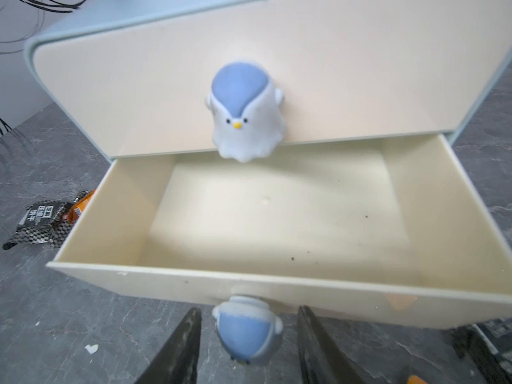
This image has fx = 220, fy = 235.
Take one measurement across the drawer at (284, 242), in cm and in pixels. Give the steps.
True size ≈ 17.5 cm
Edges: (53, 260), (496, 226)
Size in the image = √((496 − 53)² + (260 − 226)²) = 444 px
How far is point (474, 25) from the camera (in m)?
0.064
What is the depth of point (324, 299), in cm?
8.2
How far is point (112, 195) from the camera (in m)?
0.122
